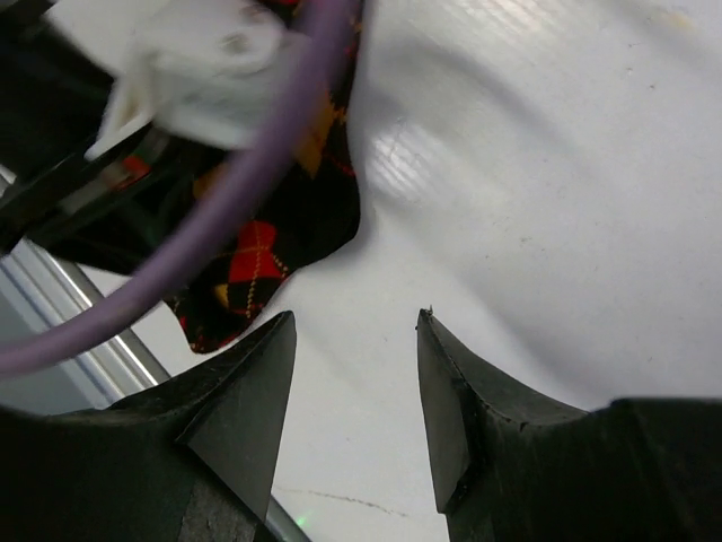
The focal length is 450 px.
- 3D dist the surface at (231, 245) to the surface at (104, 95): 10.0 cm
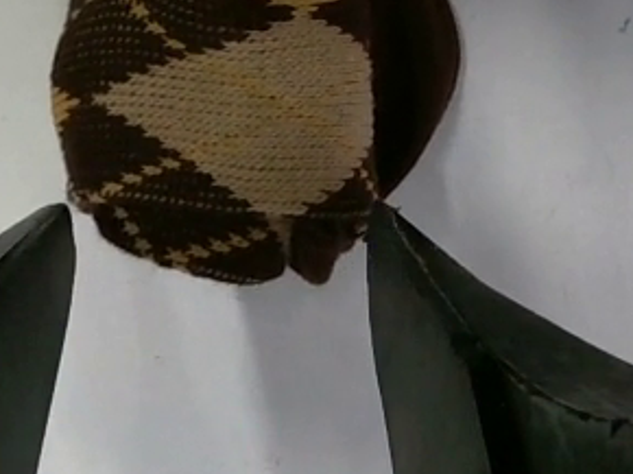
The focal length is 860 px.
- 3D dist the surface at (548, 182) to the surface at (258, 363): 8.1 cm
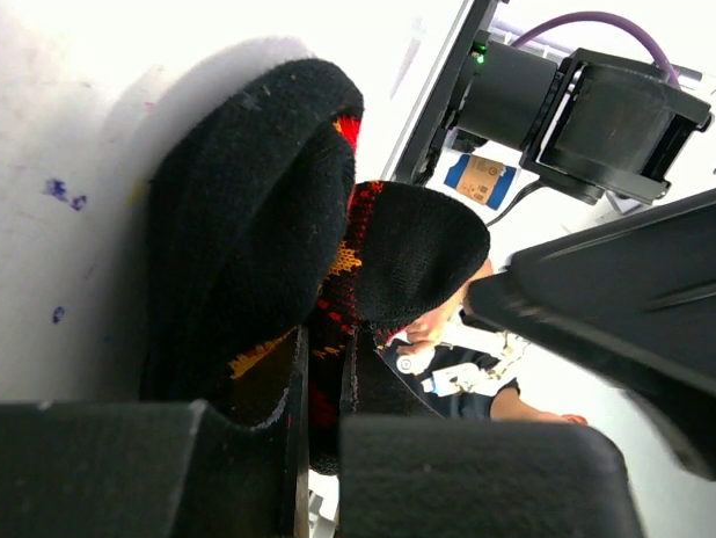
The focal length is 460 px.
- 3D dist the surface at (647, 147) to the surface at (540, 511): 31.8 cm
